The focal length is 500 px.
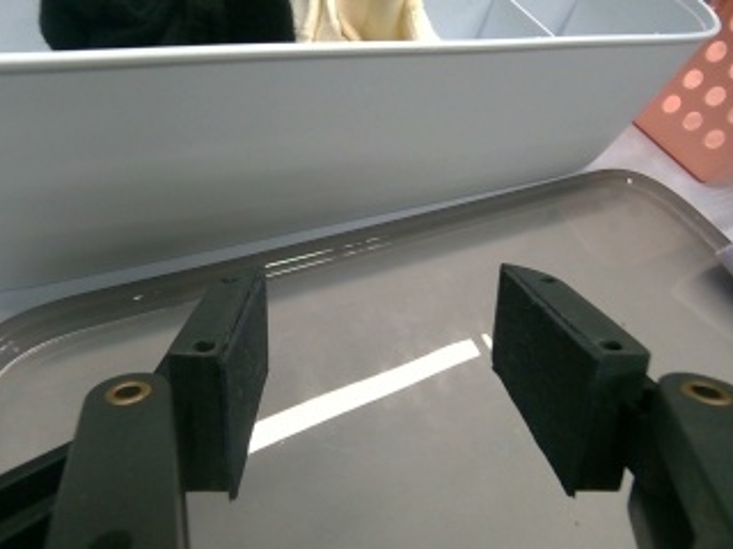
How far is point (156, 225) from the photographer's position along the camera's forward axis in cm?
14.0

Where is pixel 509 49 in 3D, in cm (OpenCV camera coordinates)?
(4.1, -6.5, 14.5)

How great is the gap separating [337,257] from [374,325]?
30 mm

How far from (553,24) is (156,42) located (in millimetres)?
223

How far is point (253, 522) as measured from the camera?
0.397ft

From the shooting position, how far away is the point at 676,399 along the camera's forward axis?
66 mm

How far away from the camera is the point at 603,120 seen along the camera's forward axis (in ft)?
0.71

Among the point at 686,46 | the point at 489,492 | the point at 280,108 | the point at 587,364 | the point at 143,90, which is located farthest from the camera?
the point at 686,46

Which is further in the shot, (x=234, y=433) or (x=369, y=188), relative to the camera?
(x=369, y=188)

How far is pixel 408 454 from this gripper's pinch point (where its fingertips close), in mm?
54

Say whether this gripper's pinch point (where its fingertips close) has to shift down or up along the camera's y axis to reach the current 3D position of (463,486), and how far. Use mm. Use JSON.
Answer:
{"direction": "down", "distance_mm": 53}

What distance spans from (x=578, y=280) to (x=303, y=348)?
0.398 feet

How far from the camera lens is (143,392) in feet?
0.21

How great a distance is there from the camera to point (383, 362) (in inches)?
6.28

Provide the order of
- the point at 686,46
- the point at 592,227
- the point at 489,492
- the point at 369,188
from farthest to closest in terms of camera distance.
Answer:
the point at 592,227, the point at 686,46, the point at 369,188, the point at 489,492

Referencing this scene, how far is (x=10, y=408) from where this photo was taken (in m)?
0.12

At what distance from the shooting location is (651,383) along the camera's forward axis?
0.231 feet

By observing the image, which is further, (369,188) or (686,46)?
(686,46)

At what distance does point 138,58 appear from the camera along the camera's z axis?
0.308ft

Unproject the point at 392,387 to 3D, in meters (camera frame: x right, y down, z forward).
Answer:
(0.008, 0.035, 0.155)

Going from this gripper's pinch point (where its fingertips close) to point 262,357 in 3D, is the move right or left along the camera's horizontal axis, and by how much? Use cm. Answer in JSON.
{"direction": "left", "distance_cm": 2.1}

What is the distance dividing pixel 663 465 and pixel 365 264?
0.414ft

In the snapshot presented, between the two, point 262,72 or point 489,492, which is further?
point 489,492

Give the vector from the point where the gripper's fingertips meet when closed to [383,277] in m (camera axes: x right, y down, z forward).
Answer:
(0.005, -0.006, 0.067)

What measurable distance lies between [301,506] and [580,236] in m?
0.17

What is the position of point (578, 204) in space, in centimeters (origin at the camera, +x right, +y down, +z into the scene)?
(9.9, -3.3, 24.1)

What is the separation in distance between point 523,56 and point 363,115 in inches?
2.10
